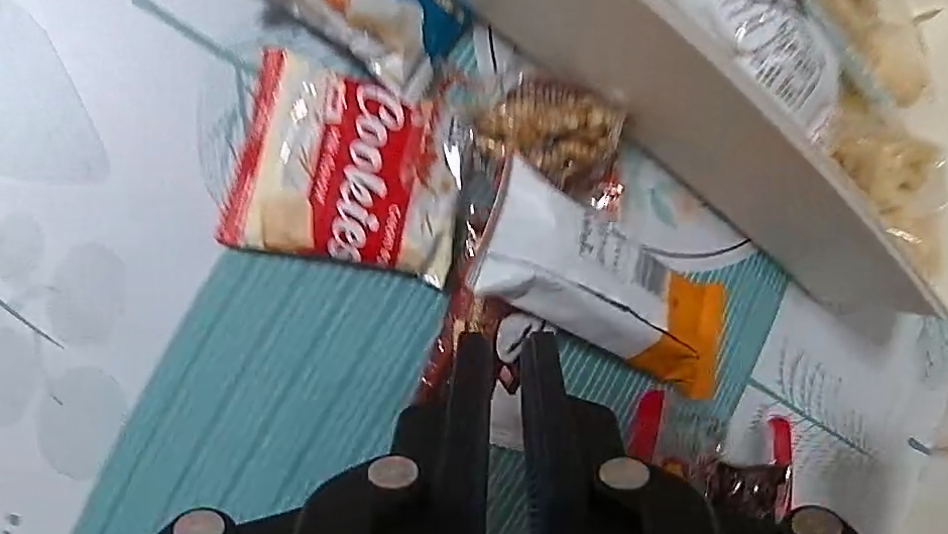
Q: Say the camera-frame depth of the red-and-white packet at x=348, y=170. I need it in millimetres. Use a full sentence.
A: Seen from the camera, the red-and-white packet at x=348, y=170 lies at a depth of 220 millimetres.
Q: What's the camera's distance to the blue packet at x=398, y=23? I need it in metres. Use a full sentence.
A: Looking through the camera, the blue packet at x=398, y=23 is about 0.222 metres away.
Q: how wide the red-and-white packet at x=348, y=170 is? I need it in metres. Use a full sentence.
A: For the red-and-white packet at x=348, y=170, the width is 0.084 metres.
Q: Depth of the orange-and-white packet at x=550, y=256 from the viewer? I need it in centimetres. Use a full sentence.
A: From the lens, the orange-and-white packet at x=550, y=256 is about 21.6 centimetres away.
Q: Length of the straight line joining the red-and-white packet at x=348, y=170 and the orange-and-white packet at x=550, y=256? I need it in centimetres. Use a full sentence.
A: The distance separating the red-and-white packet at x=348, y=170 and the orange-and-white packet at x=550, y=256 is roughly 7.9 centimetres.
